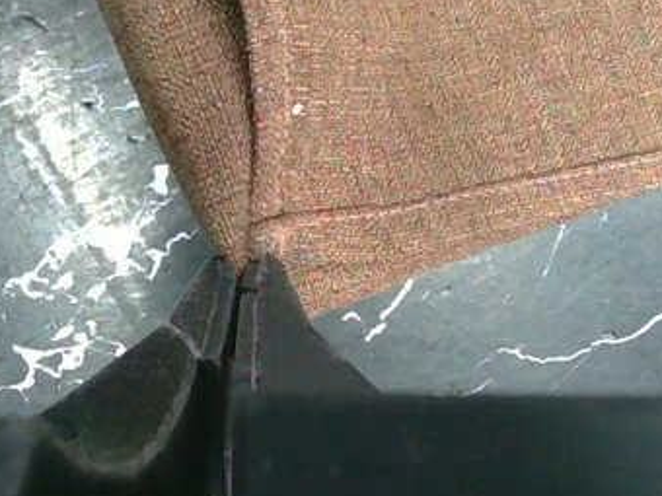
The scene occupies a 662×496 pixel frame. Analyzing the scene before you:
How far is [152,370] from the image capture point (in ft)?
0.302

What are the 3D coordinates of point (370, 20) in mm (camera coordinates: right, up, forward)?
(9, 54, 195)

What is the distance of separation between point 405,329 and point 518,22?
3.38 inches

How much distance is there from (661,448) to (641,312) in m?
0.218

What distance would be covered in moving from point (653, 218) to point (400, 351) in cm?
7.7

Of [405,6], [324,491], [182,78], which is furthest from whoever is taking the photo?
[405,6]

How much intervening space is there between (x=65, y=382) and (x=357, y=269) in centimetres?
8.7

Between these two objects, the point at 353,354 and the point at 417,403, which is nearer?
the point at 417,403

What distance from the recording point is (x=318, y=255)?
0.196 m

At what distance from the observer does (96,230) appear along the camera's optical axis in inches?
8.46

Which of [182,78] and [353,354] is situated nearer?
[182,78]

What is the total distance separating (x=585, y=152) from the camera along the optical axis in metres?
0.211

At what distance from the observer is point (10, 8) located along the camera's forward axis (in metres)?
0.197

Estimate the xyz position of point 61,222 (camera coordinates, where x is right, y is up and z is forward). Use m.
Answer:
(-0.069, 0.007, 0.213)

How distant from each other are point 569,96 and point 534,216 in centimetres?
3.1

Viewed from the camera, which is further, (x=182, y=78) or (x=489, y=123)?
(x=489, y=123)

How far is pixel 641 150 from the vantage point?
0.213 meters

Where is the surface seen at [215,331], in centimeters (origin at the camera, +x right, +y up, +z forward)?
(-1.5, -1.0, 10.6)

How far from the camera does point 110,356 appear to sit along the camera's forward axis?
22.5 cm

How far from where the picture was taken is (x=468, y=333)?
0.235 meters

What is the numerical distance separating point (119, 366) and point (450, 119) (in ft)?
0.437

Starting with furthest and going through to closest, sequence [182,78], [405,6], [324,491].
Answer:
[405,6], [182,78], [324,491]

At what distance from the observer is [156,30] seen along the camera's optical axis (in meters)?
0.173
